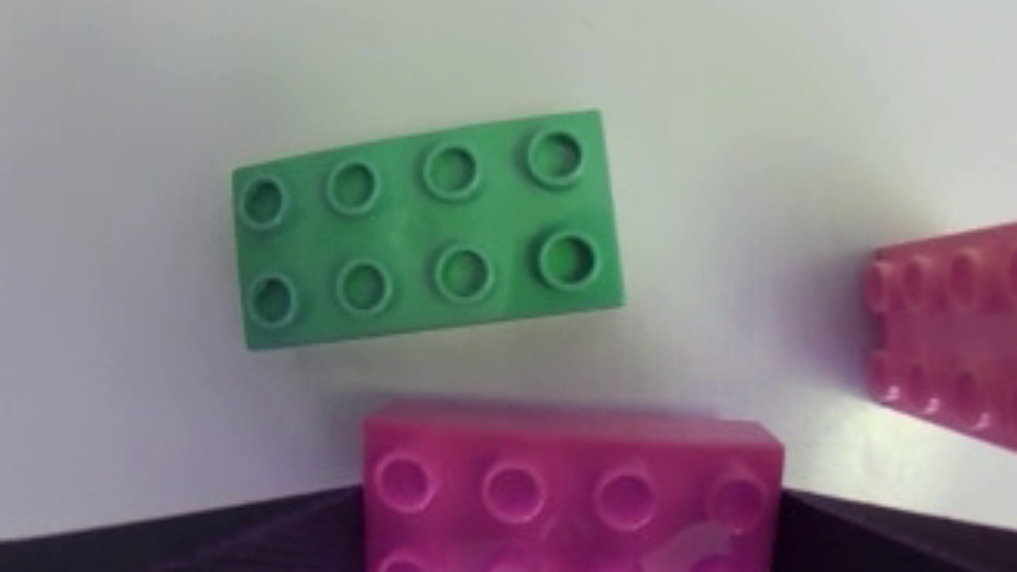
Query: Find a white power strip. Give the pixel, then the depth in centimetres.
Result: no white power strip in this image
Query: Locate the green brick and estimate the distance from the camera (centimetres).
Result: (428, 224), 10.7 cm
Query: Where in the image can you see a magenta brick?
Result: (567, 517)
